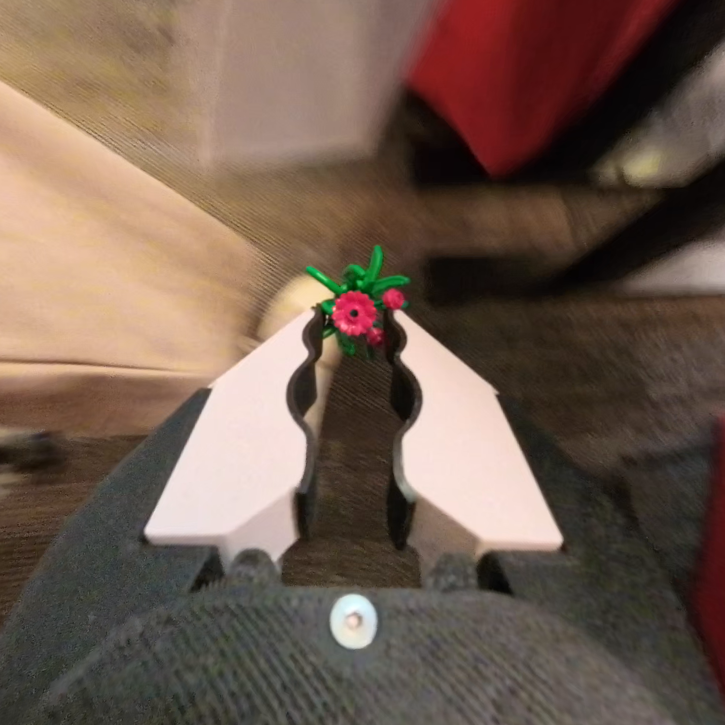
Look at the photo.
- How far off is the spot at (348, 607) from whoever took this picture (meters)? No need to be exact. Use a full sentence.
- The z-distance from the camera to the spot at (348, 607) is 0.05 m.
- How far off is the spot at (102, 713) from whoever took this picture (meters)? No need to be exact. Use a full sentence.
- The z-distance from the camera to the spot at (102, 713) is 0.04 m.
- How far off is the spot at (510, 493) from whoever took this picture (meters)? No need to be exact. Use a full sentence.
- The z-distance from the camera to the spot at (510, 493) is 0.07 m.
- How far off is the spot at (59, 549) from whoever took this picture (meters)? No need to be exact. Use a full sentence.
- The z-distance from the camera to the spot at (59, 549) is 0.06 m.
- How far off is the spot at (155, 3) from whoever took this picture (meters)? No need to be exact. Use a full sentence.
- The z-distance from the camera to the spot at (155, 3) is 0.68 m.
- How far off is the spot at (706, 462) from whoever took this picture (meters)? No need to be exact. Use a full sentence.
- The z-distance from the camera to the spot at (706, 462) is 0.64 m.
